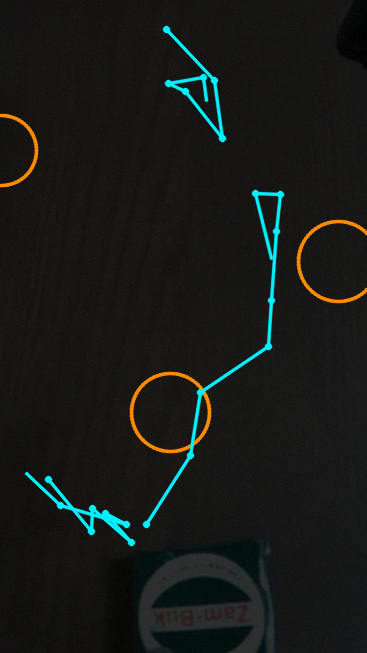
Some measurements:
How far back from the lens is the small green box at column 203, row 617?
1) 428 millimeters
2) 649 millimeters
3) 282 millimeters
3)
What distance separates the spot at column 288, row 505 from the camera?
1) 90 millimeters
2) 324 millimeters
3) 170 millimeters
2)
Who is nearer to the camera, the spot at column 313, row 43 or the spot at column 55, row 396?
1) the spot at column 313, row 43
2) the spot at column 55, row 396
2)
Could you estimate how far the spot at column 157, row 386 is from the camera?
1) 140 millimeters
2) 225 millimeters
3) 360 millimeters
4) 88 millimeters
3)
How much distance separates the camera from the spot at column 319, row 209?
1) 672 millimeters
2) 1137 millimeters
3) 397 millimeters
3)
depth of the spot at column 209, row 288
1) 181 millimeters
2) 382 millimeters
2)
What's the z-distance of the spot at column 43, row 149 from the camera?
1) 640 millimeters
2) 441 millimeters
2)
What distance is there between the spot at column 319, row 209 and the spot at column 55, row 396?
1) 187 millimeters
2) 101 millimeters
1)
